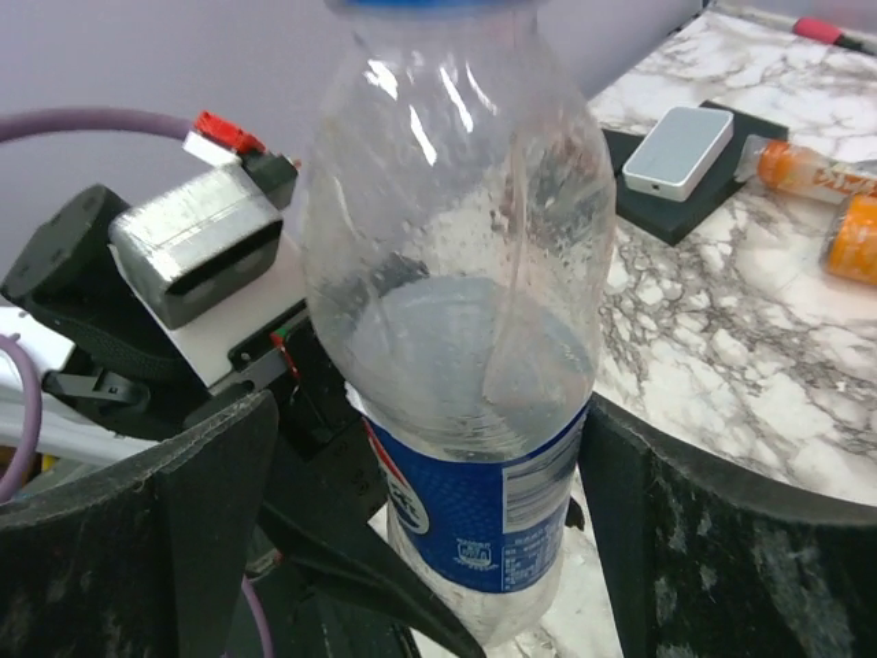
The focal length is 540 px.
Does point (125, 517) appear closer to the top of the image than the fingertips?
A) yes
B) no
B)
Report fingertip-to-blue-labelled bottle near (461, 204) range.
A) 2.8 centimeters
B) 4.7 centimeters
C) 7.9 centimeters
C)
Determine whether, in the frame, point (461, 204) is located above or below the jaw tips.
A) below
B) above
B)
